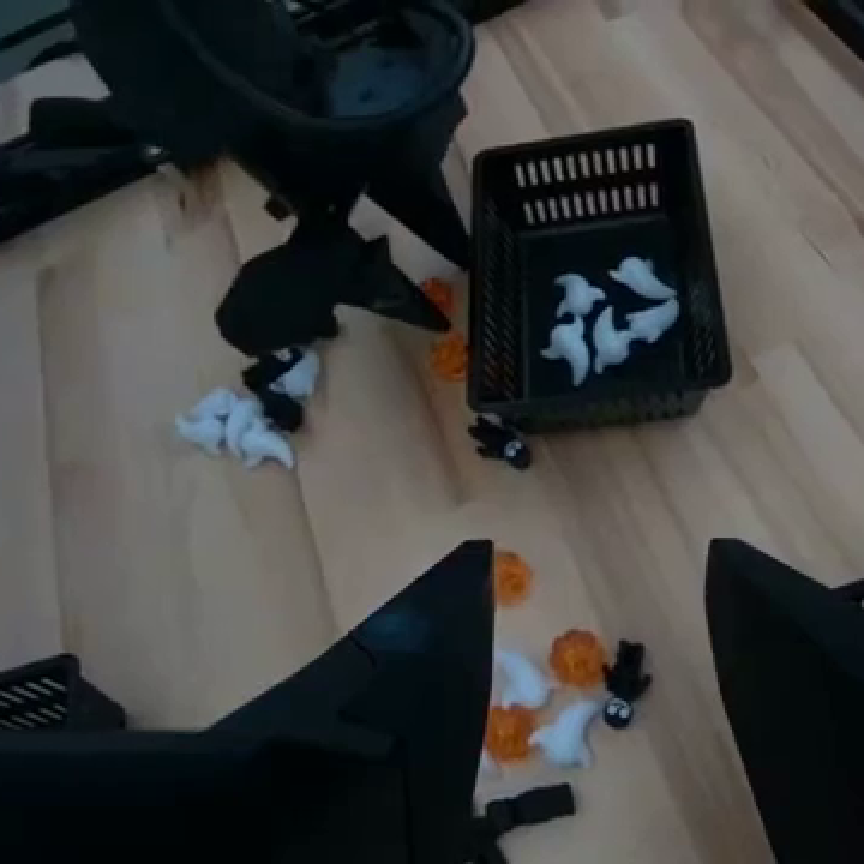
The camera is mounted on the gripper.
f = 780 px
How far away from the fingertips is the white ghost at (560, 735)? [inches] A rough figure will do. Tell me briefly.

Estimated at 9 inches.

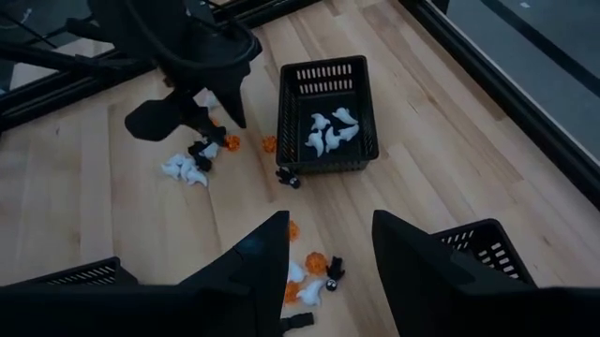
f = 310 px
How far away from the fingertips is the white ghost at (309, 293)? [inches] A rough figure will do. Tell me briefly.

Estimated at 9 inches.

